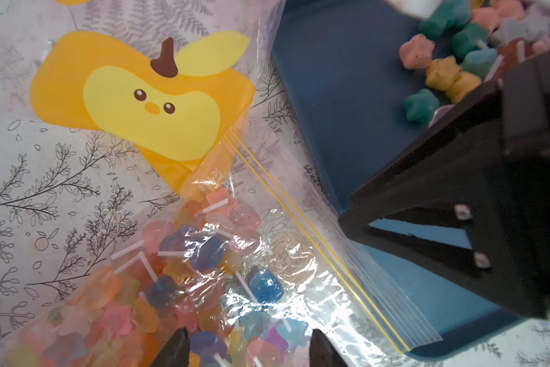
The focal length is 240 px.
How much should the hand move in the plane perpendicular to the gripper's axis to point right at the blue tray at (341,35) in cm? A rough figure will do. Right: 7 cm; up: 11 cm.
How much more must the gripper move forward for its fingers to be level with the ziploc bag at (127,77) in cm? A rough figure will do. 11 cm.
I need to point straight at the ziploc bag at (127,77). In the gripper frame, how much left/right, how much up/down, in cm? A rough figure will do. Left: 8 cm; up: 9 cm.
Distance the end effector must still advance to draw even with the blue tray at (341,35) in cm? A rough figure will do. 17 cm.
